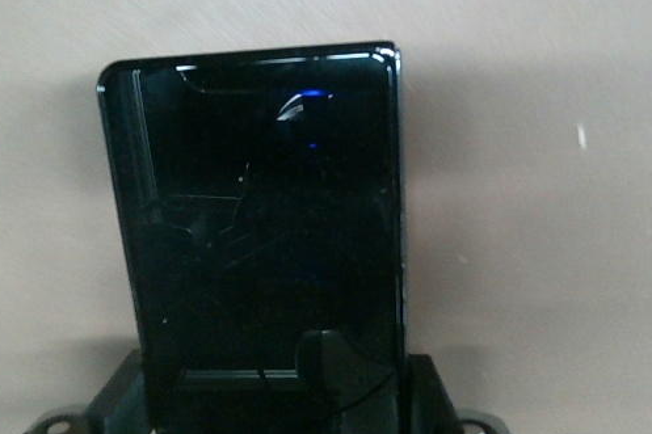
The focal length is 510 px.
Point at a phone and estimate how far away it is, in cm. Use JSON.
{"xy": [256, 159], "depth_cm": 11.5}
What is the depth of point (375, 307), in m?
0.125
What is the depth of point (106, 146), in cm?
11.7
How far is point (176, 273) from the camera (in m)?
0.124
